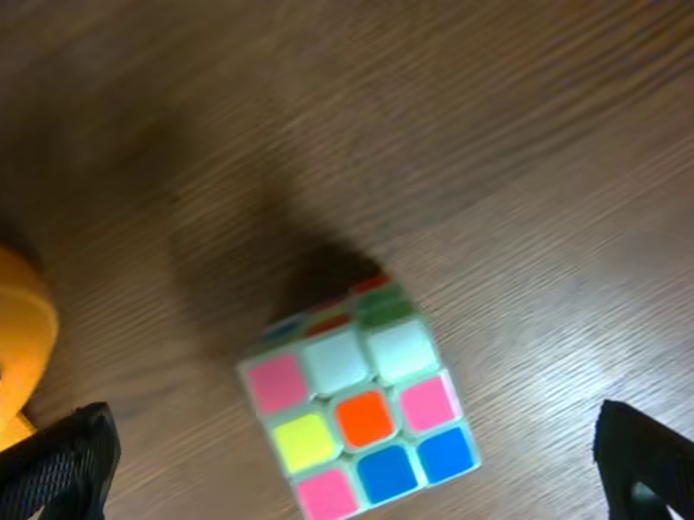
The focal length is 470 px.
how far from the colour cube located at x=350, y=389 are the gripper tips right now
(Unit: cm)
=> 3.9 centimeters
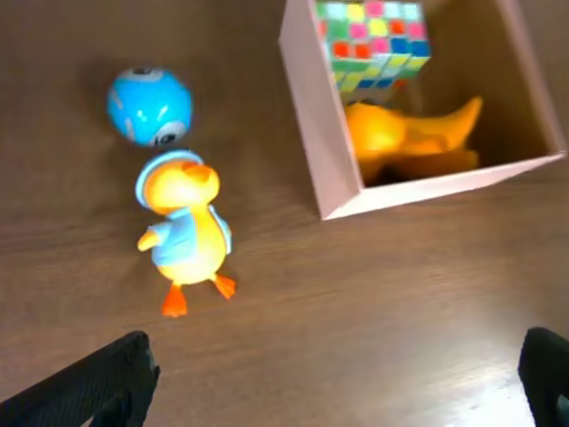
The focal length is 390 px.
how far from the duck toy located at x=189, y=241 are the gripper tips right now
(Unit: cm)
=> 20.5 centimeters
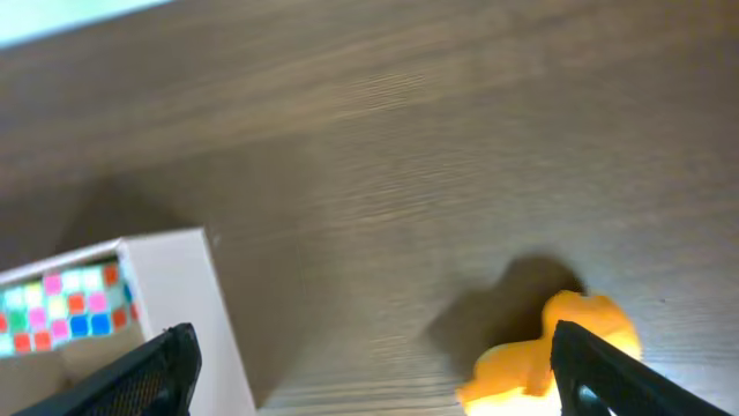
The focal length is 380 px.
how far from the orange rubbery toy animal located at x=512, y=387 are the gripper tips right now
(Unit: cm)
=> 22.4 centimeters
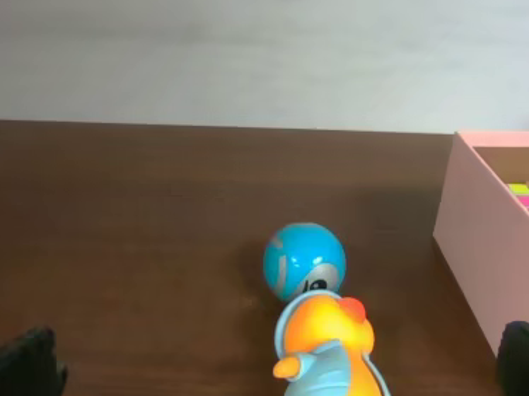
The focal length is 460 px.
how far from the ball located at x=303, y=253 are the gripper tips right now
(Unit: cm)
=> 21.9 centimeters
